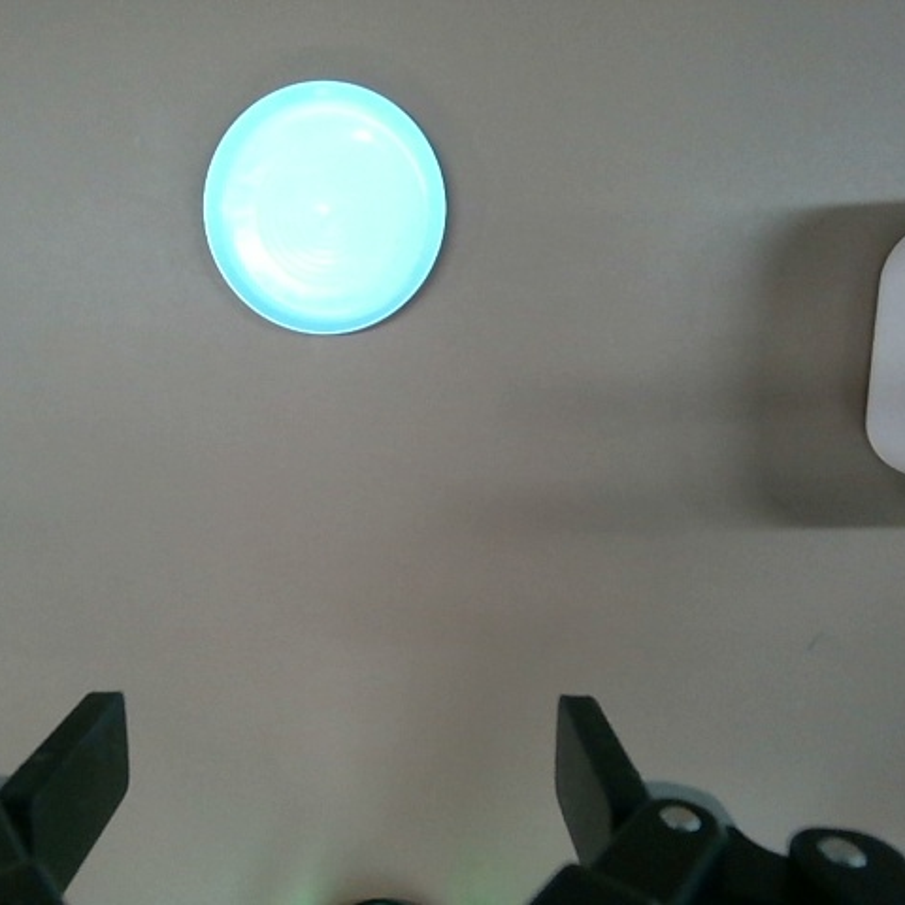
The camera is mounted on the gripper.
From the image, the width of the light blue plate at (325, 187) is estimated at 185 mm.
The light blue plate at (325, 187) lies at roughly 562 mm from the camera.
